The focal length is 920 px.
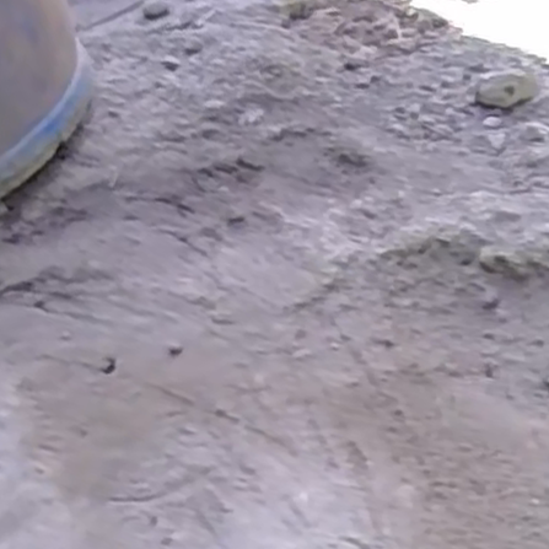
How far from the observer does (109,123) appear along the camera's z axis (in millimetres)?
965

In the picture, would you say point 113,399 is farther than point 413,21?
No

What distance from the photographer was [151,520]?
592 millimetres

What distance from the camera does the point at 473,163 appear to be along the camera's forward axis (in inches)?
32.75

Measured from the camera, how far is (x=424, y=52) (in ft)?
3.563

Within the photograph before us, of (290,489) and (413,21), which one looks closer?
(290,489)

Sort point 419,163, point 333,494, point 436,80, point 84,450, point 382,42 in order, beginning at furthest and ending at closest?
point 382,42, point 436,80, point 419,163, point 84,450, point 333,494

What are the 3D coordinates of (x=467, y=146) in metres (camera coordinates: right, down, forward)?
(0.185, -0.122, 0.857)

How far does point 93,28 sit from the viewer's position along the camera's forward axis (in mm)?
1238

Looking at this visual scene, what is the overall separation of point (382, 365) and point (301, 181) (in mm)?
237

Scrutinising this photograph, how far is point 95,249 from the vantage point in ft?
2.598

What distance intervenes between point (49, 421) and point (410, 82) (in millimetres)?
527

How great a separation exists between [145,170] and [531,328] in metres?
0.402

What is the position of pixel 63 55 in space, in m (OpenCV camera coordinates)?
(-0.209, -0.218, 0.916)

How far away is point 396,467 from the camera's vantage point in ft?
1.959

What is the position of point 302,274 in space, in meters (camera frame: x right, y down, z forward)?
(0.023, -0.001, 0.736)

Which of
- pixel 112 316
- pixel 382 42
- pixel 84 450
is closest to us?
pixel 84 450

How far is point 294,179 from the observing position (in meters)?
0.849

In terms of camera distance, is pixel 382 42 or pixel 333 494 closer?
pixel 333 494

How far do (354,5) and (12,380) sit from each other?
0.780 meters

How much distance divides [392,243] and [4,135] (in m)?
0.357

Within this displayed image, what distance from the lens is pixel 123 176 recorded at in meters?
0.882

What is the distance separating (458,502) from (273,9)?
0.824 meters
